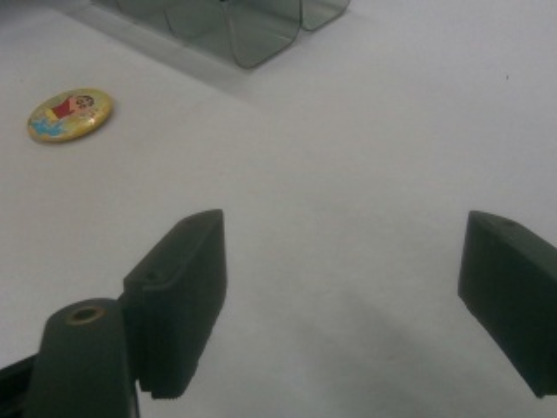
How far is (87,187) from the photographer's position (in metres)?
0.18

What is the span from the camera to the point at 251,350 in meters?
0.13

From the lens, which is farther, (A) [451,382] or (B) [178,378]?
(A) [451,382]

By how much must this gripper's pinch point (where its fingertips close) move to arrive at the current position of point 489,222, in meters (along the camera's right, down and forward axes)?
(0.031, -0.003, -0.028)

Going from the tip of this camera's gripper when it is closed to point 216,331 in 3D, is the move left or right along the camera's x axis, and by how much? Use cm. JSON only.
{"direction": "left", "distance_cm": 3.9}

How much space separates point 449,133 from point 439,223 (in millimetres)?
61

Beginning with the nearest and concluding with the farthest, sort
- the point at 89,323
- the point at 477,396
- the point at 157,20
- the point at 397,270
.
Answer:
the point at 89,323 < the point at 477,396 < the point at 397,270 < the point at 157,20

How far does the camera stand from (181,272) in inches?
2.75

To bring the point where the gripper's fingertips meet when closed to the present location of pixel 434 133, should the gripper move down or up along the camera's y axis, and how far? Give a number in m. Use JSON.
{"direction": "up", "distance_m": 0.046}

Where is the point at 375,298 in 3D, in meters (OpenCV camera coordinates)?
(0.035, 0.033, 0.135)

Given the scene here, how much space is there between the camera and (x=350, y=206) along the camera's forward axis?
162 millimetres

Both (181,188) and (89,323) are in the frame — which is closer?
(89,323)

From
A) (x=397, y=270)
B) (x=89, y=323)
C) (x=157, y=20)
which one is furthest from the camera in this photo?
(x=157, y=20)

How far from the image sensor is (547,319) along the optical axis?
6.5cm

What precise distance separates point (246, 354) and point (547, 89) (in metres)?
0.22

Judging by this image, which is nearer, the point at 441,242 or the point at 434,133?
the point at 441,242

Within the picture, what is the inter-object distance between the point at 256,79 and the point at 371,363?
0.17 metres

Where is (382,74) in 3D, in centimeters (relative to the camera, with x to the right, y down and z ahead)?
(6.3, -8.2, 22.5)

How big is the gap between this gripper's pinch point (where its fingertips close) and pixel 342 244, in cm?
4.1

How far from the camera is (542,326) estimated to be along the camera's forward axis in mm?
66

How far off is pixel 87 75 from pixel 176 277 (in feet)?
0.75

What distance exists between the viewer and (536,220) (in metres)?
0.15

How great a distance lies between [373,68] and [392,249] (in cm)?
13.3

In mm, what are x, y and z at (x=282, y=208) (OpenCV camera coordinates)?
(2, 0, 165)

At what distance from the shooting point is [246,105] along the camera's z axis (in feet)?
0.70

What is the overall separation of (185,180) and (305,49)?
12.9 cm

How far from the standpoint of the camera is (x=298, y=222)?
0.525 feet
